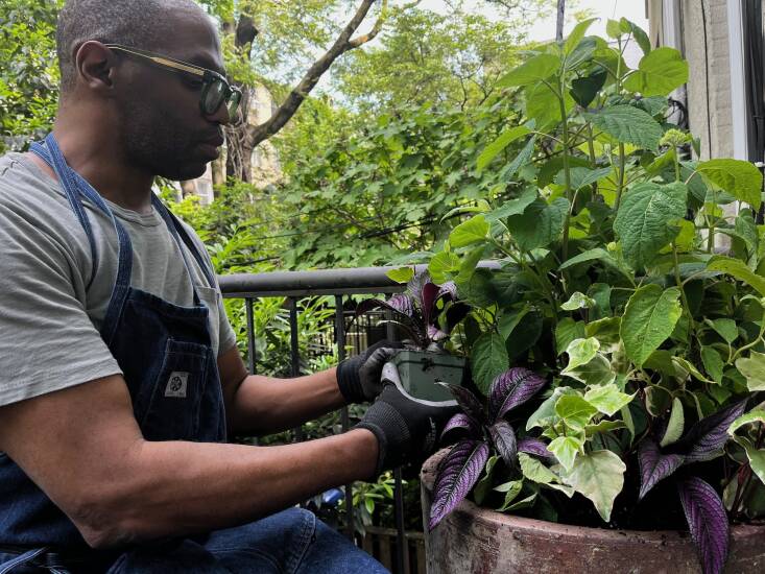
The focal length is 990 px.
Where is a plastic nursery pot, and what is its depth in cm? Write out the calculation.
Position in the image: (428, 374)
Endpoints: (390, 361), (463, 379)
Apparent size = √((463 - 390)² + (379 - 361)²) = 75 px
Real size ≈ 7.1 cm
Distance = focal length · real size / apparent size = 990 · 7.1 / 75 = 93.7 cm
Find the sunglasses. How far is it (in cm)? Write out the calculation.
Position in the image: (208, 77)
Endpoints: (104, 44), (239, 103)
Apparent size = √((239 - 104)² + (103 - 44)²) = 147 px
Real size ≈ 15.1 cm
Distance = focal length · real size / apparent size = 990 · 15.1 / 147 = 101.7 cm
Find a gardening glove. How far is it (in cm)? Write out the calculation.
Position in the image: (404, 428)
Endpoints: (355, 427), (458, 410)
Apparent size = √((458 - 355)² + (427 - 410)²) = 104 px
Real size ≈ 9.4 cm
Distance = focal length · real size / apparent size = 990 · 9.4 / 104 = 89.5 cm
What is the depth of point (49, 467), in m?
0.801
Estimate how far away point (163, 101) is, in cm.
99.2
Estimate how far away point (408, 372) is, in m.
0.946
